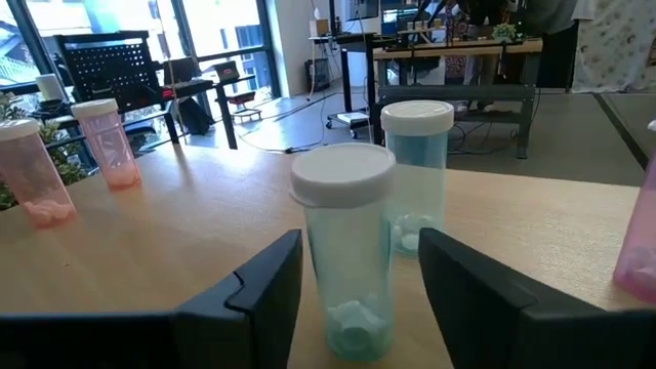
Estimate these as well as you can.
* **distance between the surface at <289, 33> and the pale green medicine bottle at <343, 255> (centimeters):** 525
* **the surface at <412, 94>-the pale green medicine bottle at <343, 255> closer to camera:** pale green medicine bottle at <343, 255>
* **the surface at <192, 89> depth from viewpoint (centimeters):** 236
